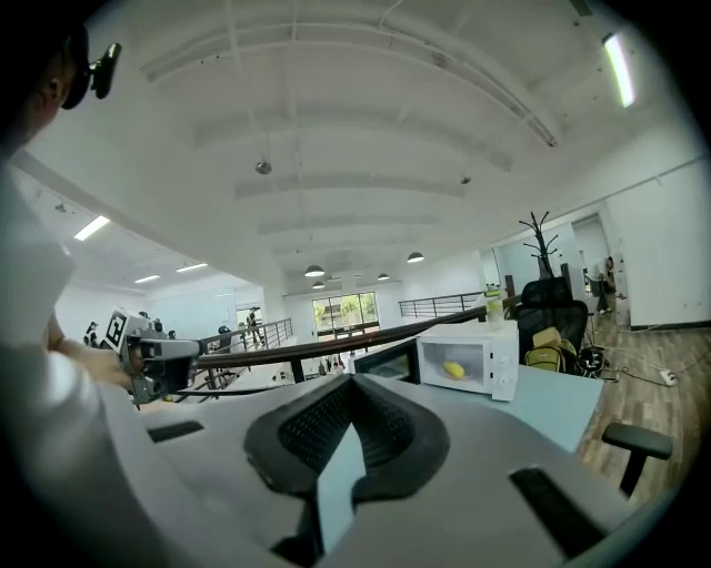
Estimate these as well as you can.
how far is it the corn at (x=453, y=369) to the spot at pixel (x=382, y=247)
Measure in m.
about 5.80 m
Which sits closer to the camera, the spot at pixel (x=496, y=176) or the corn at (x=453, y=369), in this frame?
the corn at (x=453, y=369)
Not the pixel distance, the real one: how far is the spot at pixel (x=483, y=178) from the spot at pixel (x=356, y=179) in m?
about 2.92 m
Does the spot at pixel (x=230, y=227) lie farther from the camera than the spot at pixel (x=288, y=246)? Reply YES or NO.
NO
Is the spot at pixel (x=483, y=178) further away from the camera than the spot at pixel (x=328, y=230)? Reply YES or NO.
NO
